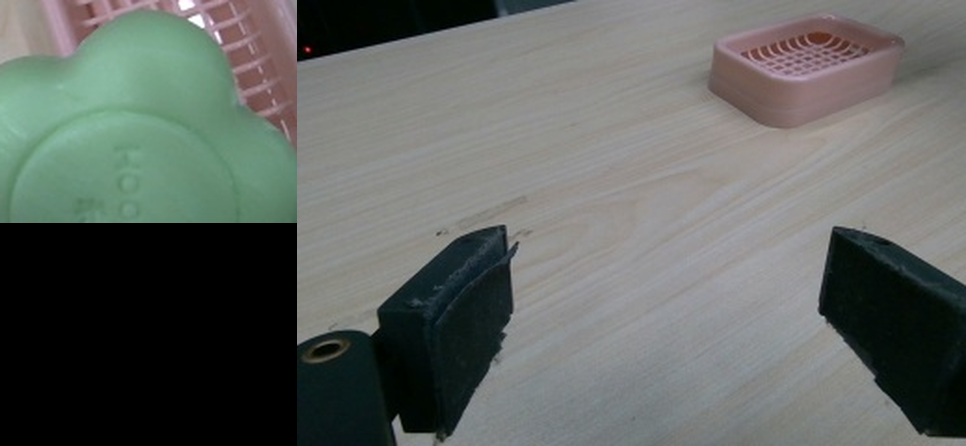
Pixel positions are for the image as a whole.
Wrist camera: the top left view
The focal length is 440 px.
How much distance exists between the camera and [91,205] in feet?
0.22

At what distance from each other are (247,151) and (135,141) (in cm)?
2.0

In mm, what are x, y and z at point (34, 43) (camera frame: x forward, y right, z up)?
(192, -51, 30)

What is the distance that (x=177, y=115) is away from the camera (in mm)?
68

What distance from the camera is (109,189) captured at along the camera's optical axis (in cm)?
6.7

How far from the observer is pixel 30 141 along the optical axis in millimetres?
66

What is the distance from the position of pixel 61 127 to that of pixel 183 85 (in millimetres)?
20

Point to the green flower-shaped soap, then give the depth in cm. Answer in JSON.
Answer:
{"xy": [127, 219], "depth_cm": 6.8}

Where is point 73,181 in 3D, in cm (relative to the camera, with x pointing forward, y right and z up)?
(6.7, -1.2, -1.1)

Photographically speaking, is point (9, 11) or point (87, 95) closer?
point (87, 95)

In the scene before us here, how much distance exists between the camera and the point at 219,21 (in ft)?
0.60

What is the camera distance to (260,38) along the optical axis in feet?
0.58

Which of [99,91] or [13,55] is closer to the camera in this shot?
[99,91]

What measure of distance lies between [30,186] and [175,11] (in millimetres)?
131

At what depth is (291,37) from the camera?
167mm

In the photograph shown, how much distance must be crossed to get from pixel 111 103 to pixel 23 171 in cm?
1.7

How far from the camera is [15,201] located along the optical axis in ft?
0.22
